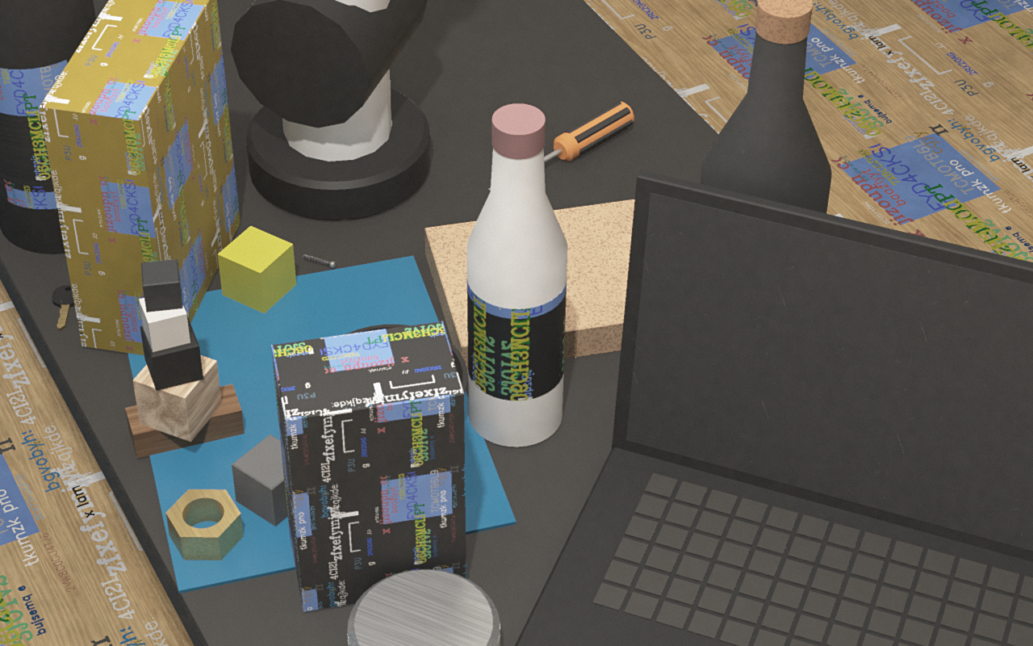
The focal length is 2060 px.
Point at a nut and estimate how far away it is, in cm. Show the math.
Location: (201, 511)
Opposite edges: (168, 524), (241, 524)
Span in the image = 241 − 168 = 73 px
True span ≈ 4.3 cm
Depth = focal length × true span ÷ span in the image = 2060 × 4.3 ÷ 73 = 121.3 cm
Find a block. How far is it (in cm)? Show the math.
Location: (261, 480)
Opposite edges: (255, 445), (262, 518)
Span in the image = √((262 − 255)² + (518 − 445)²) = 73 px
True span ≈ 4.4 cm
Depth = focal length × true span ÷ span in the image = 2060 × 4.4 ÷ 73 = 124.2 cm
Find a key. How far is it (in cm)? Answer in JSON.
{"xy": [64, 302], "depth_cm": 138.8}
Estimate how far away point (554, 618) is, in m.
1.173
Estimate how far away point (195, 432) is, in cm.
126.4
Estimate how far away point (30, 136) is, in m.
1.363
